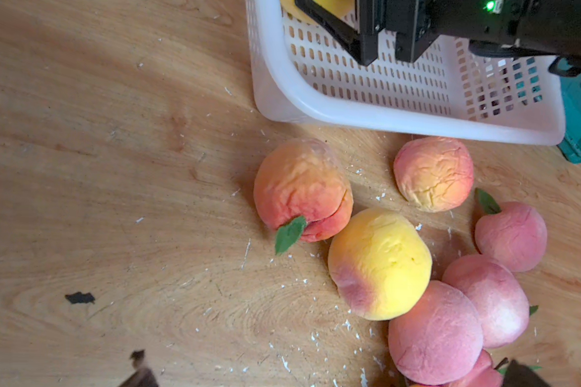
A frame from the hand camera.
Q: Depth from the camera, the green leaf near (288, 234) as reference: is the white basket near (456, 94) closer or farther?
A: farther
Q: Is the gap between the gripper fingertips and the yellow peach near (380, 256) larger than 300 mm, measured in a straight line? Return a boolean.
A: False
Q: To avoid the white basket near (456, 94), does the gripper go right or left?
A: left
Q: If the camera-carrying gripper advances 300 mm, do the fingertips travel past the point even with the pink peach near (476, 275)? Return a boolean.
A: True
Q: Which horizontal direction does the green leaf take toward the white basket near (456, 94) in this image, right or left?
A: right
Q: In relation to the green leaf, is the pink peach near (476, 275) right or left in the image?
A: right
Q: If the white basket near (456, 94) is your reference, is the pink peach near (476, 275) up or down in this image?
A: down
